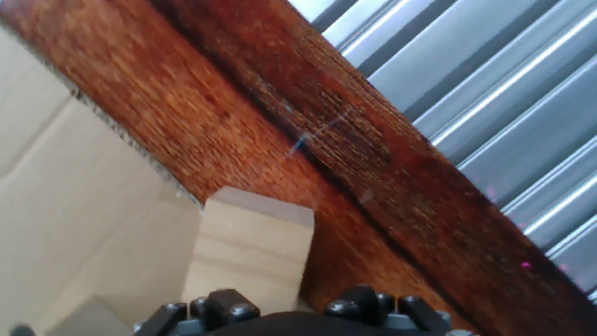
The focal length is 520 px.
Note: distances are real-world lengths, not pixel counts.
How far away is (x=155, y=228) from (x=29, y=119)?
0.110 m

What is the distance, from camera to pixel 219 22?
0.325m

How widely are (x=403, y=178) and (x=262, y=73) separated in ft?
0.366

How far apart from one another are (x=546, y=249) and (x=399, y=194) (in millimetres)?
97

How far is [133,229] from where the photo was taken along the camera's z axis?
348 millimetres

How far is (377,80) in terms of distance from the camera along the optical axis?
0.322 meters

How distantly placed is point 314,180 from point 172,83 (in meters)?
0.112

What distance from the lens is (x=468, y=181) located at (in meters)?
0.326

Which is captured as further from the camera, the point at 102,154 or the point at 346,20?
the point at 102,154

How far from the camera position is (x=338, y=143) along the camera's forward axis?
1.084 ft

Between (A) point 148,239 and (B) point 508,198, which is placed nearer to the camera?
(B) point 508,198

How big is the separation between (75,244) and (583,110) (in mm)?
337

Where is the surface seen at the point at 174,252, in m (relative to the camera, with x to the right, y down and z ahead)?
(-0.082, 0.056, 0.347)

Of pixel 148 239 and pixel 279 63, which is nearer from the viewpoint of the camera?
pixel 279 63

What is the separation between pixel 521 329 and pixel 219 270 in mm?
199

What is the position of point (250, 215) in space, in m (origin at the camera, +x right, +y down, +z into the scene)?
(-0.026, 0.025, 0.281)

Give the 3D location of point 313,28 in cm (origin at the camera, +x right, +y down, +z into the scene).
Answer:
(0.9, -8.7, 31.9)

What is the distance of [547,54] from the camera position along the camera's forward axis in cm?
31.1

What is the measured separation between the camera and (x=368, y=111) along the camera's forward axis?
1.066 ft

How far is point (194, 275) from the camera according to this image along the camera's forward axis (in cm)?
28.5

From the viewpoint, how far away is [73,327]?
12.63 inches
